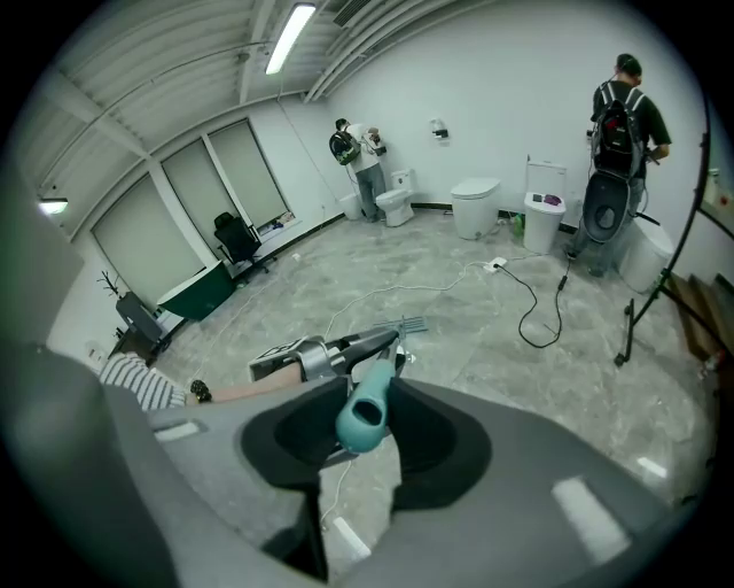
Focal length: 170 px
What's the as-the-crow-flies distance from the surface at (x=284, y=179) to the surface at (x=249, y=252)?
Answer:
4.9 feet.
Estimate the true distance between the surface at (x=353, y=322) and the surface at (x=357, y=204).
Answer:
8.2 feet.
what depth is the surface at (x=249, y=252) at
Answer:
8.1 feet.
For this image, determine the depth of the surface at (x=353, y=322).
Answer:
4.0 feet.
Depth of the surface at (x=357, y=204) from the viewer?
Answer:
9.6 feet.
Any idea how far the surface at (x=442, y=216) is from the surface at (x=451, y=362)?
Answer:
6.7 feet.
